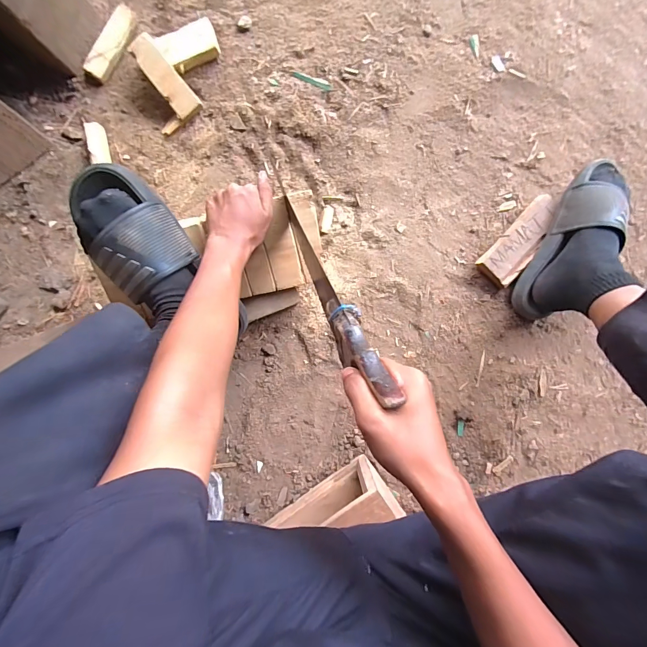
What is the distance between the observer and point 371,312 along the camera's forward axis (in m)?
0.613

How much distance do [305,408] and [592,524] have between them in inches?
16.98

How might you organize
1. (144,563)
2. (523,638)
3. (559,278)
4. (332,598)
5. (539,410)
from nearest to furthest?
1. (144,563)
2. (523,638)
3. (332,598)
4. (559,278)
5. (539,410)

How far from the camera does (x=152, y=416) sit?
0.239m

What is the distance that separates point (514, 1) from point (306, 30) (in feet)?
1.183

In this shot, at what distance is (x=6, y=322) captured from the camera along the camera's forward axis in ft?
2.013

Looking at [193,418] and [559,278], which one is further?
[559,278]

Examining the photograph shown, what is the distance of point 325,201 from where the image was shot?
1.992 feet

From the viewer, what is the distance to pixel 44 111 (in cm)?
61.4

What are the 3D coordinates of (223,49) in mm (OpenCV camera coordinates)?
(-174, -478, 608)

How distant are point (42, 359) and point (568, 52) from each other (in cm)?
87.0

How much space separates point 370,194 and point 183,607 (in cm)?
58.8

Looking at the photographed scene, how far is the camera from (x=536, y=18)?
600mm

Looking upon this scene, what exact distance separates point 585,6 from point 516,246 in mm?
441

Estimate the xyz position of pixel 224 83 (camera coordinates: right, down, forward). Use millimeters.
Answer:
(-175, -422, 614)

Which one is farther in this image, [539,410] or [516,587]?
[539,410]

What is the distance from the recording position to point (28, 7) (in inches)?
19.49

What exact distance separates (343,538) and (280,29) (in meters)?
0.786

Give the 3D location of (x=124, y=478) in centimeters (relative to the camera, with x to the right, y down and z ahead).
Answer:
(-11.4, 8.9, 20.0)

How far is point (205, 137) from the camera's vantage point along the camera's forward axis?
0.609m

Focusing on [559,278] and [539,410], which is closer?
[559,278]

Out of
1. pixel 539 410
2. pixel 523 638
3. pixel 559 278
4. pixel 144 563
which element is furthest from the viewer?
pixel 539 410

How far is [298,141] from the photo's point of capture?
0.603 m
